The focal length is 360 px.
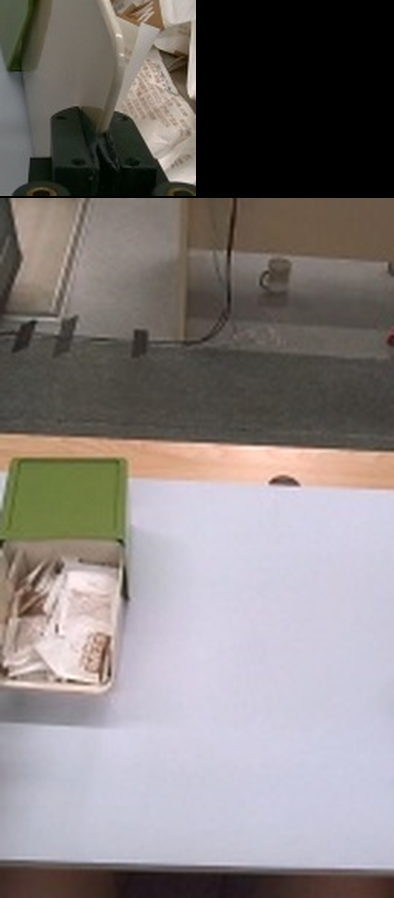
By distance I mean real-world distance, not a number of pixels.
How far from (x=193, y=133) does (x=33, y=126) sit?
8.6 centimetres

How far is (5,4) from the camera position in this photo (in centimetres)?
20.6

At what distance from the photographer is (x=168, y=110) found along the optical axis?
142mm

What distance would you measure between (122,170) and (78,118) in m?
0.026

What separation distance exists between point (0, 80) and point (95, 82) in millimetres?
134

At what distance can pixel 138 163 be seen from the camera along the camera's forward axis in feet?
0.271

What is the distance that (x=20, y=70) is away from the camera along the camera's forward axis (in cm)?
22.0

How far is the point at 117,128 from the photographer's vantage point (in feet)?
0.320

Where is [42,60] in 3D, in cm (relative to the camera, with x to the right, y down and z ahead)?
(-2.5, -1.7, 16.2)

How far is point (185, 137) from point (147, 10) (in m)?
0.058

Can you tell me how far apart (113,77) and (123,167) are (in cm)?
2.0

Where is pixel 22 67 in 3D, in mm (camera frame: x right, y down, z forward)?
(-44, -18, 209)

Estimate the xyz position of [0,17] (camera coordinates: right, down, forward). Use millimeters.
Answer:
(-61, -50, 223)

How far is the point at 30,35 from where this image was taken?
177 millimetres

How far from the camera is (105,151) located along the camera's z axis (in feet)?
0.294

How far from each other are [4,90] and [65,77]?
0.320 ft

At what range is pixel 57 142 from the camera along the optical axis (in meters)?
0.088

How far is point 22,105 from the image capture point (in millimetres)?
205
